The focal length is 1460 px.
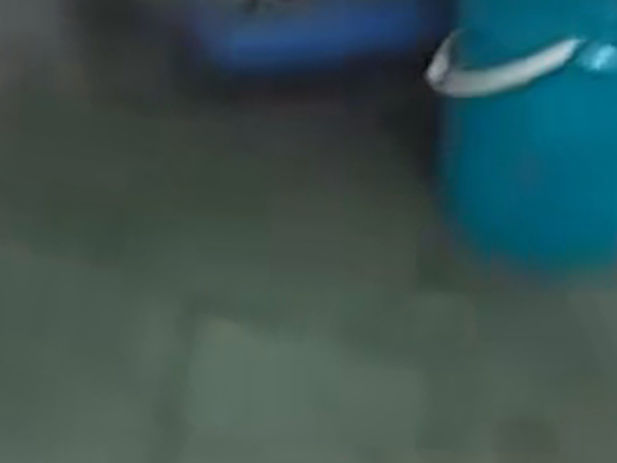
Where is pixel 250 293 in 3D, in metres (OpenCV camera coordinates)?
(-0.064, 0.068, 1.610)

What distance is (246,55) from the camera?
66.65 inches

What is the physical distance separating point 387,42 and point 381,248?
0.246 meters

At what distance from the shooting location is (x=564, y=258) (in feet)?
5.333

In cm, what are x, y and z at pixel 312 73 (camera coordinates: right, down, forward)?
(0.5, -18.6, 171.8)

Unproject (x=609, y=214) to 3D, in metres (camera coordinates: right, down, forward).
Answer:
(0.320, -0.018, 1.576)

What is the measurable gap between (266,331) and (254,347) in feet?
0.074

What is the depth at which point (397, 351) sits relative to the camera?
5.239 feet

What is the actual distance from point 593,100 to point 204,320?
1.554 feet

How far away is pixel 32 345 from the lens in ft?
5.157

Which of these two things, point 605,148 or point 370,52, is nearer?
point 605,148

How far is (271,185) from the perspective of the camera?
167.7cm

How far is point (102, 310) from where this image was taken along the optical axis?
1.587 meters

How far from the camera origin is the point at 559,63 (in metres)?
1.472

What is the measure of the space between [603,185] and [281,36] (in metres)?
0.408

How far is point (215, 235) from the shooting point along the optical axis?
5.386ft

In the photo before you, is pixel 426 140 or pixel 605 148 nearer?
pixel 605 148

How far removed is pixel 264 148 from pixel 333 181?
9.1 centimetres

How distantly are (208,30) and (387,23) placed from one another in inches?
8.18

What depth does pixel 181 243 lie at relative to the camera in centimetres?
162.6

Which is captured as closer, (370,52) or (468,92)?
(468,92)
